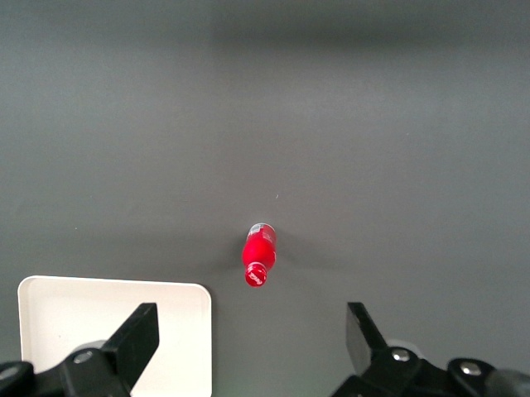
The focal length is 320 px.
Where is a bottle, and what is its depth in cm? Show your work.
Location: (257, 252)
Endpoints: (242, 255), (276, 255)
Apparent size = 276 − 242 = 34 px
True size ≈ 5.1 cm
Depth = focal length × true size / apparent size = 320 × 5.1 / 34 = 48.0 cm
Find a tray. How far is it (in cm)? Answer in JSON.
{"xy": [178, 339], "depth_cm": 63.6}
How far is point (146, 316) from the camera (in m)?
0.13
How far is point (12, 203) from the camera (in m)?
0.60
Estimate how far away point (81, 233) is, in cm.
60.6
